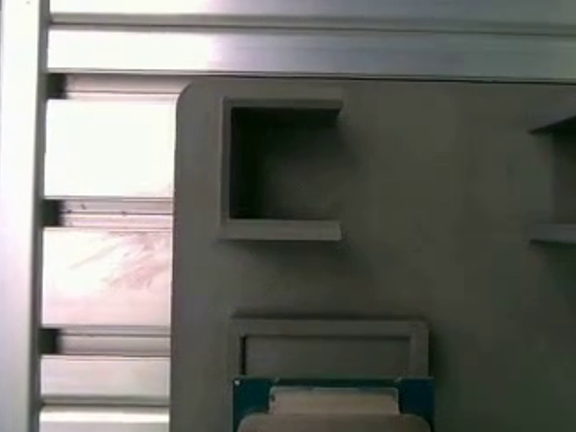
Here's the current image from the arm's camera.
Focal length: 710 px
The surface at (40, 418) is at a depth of 22 cm.
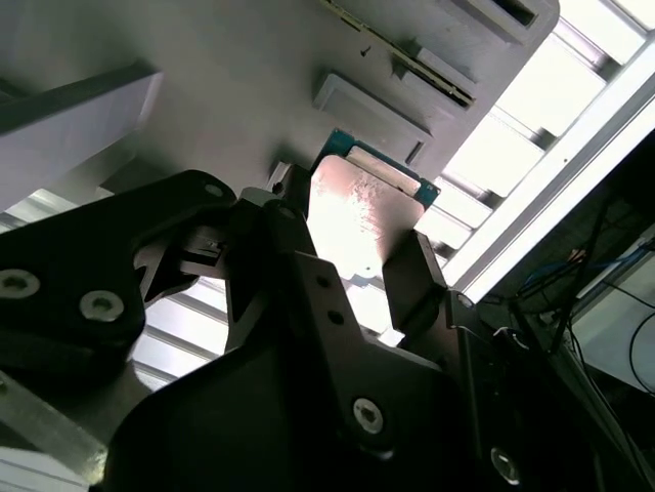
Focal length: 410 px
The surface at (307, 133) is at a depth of 20 cm.
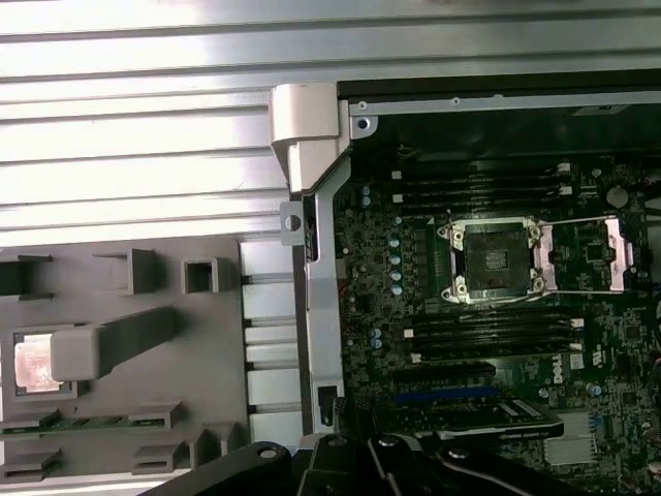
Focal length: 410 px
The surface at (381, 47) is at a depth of 39 cm.
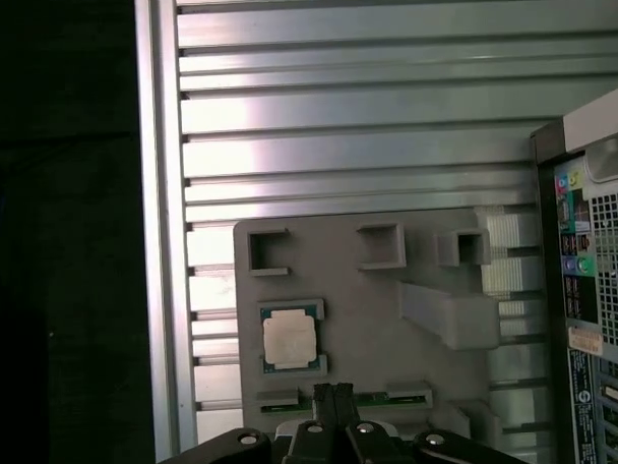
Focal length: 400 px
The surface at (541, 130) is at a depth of 34 cm.
